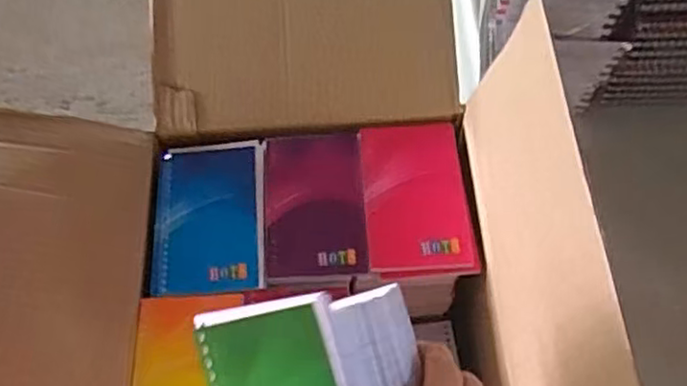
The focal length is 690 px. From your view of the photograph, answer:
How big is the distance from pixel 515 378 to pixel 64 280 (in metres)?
0.333

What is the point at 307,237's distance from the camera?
1.798 feet

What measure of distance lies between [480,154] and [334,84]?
0.467ft

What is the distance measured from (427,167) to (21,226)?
32.0cm

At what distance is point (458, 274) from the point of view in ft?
1.777

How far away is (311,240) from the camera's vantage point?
21.52 inches

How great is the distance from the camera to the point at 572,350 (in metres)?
0.412

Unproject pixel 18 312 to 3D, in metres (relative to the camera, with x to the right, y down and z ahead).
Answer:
(-0.229, 0.084, 0.473)

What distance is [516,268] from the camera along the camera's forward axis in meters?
0.485

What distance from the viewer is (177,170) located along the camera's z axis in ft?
1.884

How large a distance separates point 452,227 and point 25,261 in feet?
1.065

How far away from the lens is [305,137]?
1.947 feet

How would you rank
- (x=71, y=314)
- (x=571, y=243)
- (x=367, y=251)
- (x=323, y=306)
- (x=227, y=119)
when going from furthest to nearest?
1. (x=227, y=119)
2. (x=367, y=251)
3. (x=71, y=314)
4. (x=571, y=243)
5. (x=323, y=306)

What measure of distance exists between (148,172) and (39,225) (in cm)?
10.5

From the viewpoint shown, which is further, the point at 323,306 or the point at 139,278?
the point at 139,278

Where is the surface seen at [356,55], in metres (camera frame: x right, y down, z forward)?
(0.011, -0.121, 0.608)

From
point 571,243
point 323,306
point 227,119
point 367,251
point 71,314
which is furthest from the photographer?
point 227,119

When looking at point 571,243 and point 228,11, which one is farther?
point 228,11

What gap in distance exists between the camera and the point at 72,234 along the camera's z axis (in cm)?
50.4

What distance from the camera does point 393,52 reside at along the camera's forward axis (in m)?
0.608

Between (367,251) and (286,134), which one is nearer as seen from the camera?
(367,251)

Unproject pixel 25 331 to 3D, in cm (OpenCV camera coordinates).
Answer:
(-22.3, 9.7, 47.1)

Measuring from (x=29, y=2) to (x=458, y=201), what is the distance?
1.538 metres
